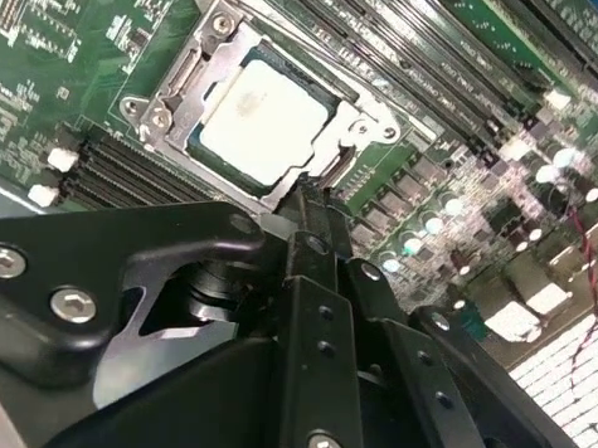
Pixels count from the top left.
The range from the camera to the silver frame plate near (179, 73) is 19.4 cm.
The range from the camera to the surface at (514, 78) is 20.5 cm.
The camera's distance to the surface at (555, 278) comes out to 23.3 cm.
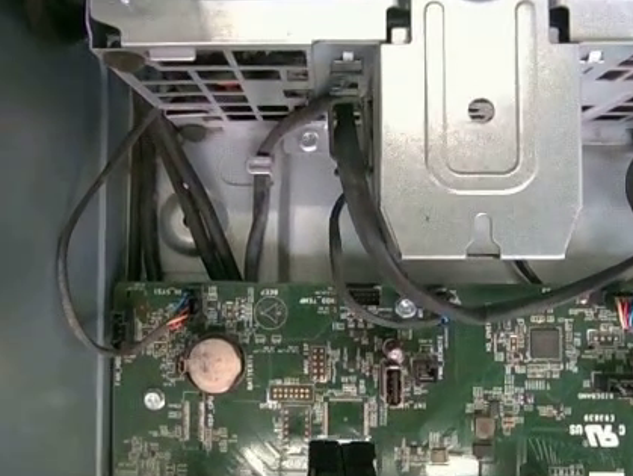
The range from the camera to the grey metal drive cage near (476, 94) is 14.4 cm.
The range from the camera to the surface at (144, 386) is 22.5 cm.
The camera's distance to the coin battery near (213, 361) comes out to 21.9 cm.
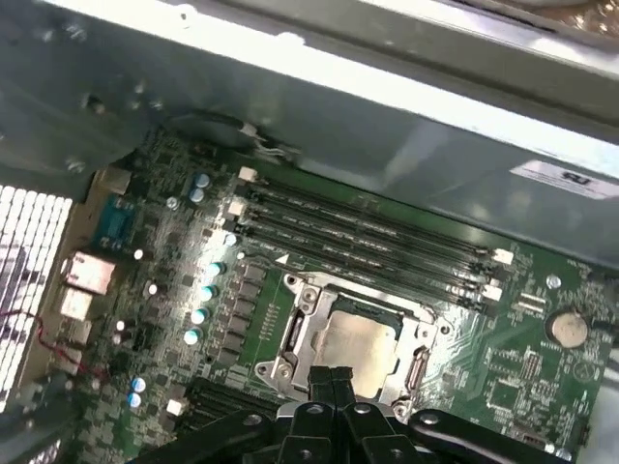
The range from the camera to the cover near (293, 333) is 22.1 cm.
The range from the camera to the surface at (108, 322) is 22.5 cm.
The camera's distance to the round coin battery near (569, 330) comes out to 21.6 cm.
